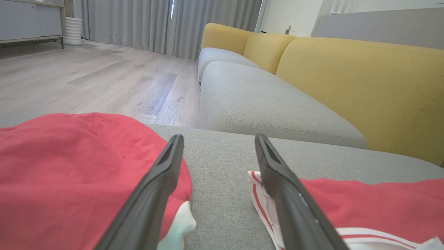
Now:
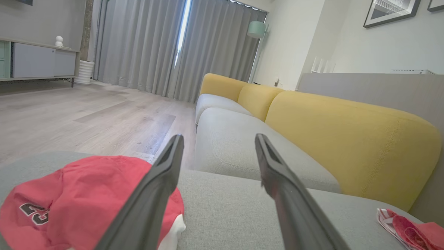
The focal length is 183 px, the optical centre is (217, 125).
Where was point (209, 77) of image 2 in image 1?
[211, 28]
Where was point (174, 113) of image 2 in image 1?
[175, 71]
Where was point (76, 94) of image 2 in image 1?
[67, 56]
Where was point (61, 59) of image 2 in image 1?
[44, 16]
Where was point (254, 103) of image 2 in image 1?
[262, 55]
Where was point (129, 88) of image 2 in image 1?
[124, 46]
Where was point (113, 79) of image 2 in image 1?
[106, 37]
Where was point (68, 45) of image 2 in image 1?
out of view
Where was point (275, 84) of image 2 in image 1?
[286, 32]
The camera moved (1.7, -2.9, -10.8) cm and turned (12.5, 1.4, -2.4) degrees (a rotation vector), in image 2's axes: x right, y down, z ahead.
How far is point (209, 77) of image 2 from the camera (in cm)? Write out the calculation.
Same point in image 1: (211, 28)
Lens distortion: small
Corrected for the turn = (211, 28) rotated by (-12.5, -1.4, 2.4) degrees = (210, 74)
Disparity in y = 74 − 77 = -3 px, too small to triangulate
Depth by eye ≈ 282.3 cm
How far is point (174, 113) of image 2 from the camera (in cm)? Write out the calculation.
Same point in image 1: (175, 71)
Lens distortion: small
Corrected for the turn = (175, 71) rotated by (-12.5, -1.4, 2.4) degrees = (173, 110)
Disparity in y = 110 − 113 = -3 px, too small to triangulate
Depth by eye ≈ 246.9 cm
